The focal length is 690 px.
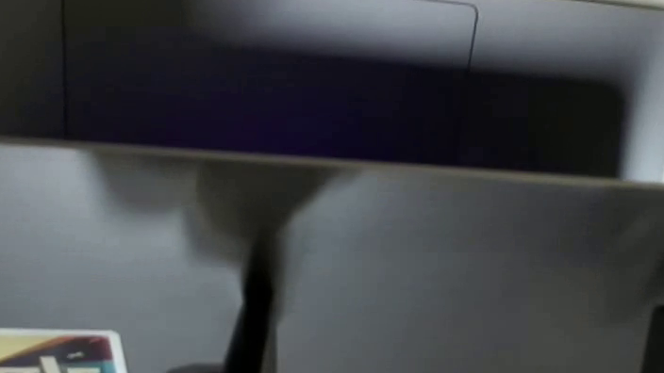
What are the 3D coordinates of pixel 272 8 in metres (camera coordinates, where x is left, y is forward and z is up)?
(0.020, 0.236, 0.059)

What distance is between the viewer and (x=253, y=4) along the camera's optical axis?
23.5 centimetres

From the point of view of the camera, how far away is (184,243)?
0.139 m

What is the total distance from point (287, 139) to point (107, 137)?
0.200 ft

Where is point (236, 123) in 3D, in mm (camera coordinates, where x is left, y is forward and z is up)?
(33, 243, 21)

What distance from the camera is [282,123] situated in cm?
24.5

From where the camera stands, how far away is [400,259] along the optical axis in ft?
0.484

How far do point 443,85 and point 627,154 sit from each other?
0.261 feet

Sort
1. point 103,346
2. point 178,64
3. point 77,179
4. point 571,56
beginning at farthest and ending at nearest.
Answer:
point 571,56 → point 178,64 → point 103,346 → point 77,179

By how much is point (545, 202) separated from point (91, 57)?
15.9 cm

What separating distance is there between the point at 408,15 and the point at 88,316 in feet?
0.492

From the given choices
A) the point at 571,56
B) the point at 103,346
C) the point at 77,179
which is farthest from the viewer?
the point at 571,56

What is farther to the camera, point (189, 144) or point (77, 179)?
point (189, 144)

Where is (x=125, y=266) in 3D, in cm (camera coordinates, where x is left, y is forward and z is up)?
(4.3, 14.3, -1.7)

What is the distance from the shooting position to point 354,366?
0.574 ft

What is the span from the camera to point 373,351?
171mm

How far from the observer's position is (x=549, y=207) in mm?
140

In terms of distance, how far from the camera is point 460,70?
251 mm

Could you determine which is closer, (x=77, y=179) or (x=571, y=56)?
(x=77, y=179)

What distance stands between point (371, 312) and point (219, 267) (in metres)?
0.038

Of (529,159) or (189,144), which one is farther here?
(529,159)

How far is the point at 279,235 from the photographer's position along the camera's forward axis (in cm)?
13.9

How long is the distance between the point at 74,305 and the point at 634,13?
0.216 meters
